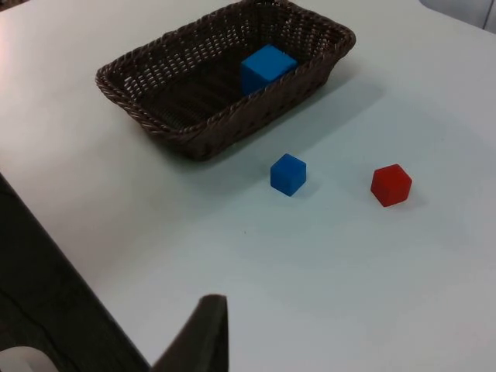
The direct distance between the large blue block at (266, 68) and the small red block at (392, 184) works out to 20.4cm.
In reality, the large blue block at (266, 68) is 6.4cm wide.
